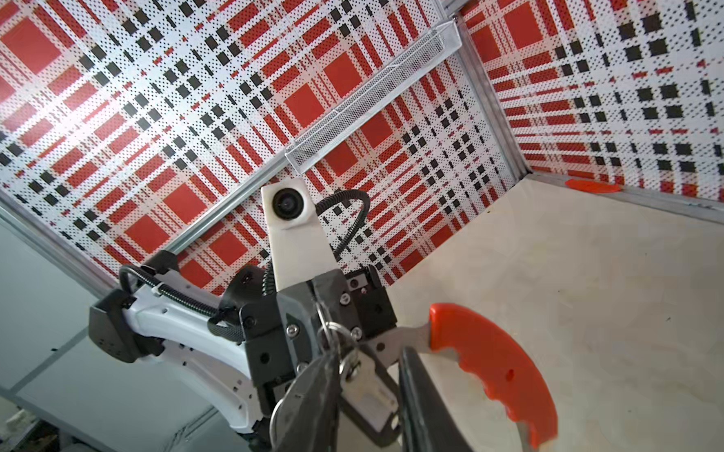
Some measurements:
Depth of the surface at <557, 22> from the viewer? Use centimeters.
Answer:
Measured from the camera, the surface at <557, 22> is 46 cm away.
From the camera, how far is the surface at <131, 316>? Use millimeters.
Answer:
From the lens, the surface at <131, 316> is about 341 mm away.
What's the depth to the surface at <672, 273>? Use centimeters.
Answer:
The estimated depth of the surface at <672, 273> from the camera is 38 cm.
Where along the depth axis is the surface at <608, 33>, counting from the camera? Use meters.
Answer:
The distance between the lens and the surface at <608, 33> is 0.41 m.
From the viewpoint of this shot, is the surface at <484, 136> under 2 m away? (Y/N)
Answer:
Y
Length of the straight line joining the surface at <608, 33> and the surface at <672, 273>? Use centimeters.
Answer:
A string stretched from the surface at <608, 33> to the surface at <672, 273> would measure 35 cm.
